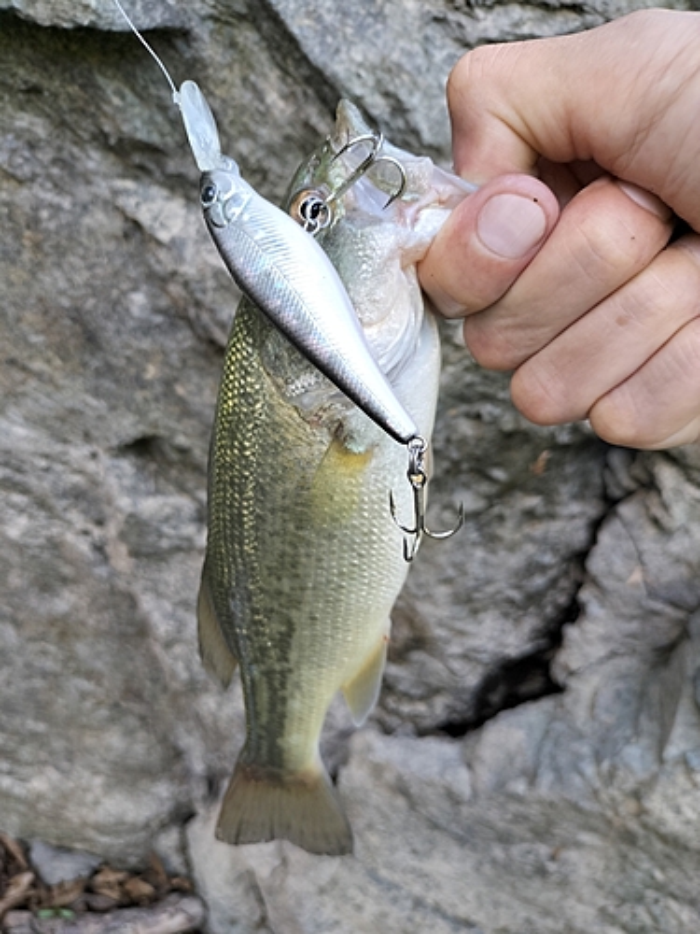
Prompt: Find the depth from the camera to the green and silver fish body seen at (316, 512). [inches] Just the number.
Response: 13.0

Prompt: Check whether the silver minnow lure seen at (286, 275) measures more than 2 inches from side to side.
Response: no

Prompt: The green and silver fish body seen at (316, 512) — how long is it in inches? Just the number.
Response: 7.6

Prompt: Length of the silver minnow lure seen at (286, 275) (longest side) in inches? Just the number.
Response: 3.4

